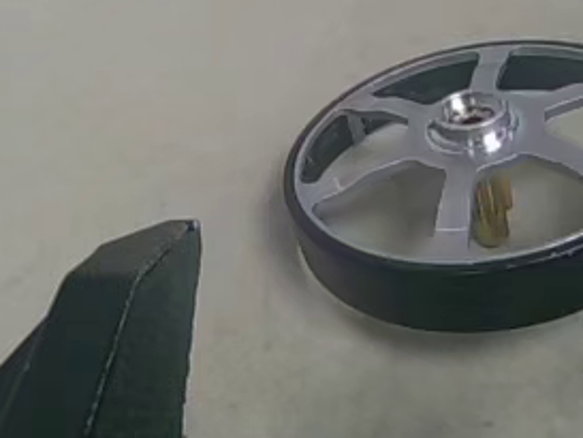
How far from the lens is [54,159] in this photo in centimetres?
21.0

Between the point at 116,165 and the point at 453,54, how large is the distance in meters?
0.09

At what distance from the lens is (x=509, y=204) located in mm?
169

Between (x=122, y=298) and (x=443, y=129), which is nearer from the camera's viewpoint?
(x=122, y=298)

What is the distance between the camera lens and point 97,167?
0.678 feet

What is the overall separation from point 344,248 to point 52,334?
0.09 meters

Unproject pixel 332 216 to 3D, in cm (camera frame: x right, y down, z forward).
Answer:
(0.8, 0.0, 17.7)

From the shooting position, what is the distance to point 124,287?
7.6cm

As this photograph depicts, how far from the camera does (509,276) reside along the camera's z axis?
0.14 m

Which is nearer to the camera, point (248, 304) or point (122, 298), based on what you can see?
point (122, 298)

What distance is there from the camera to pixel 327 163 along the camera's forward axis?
0.18 meters

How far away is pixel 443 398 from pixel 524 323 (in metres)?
0.02

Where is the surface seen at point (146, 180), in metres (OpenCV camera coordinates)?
(-0.035, -0.009, 0.202)

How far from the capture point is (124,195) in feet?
0.65

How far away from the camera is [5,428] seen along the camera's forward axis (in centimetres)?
6.4
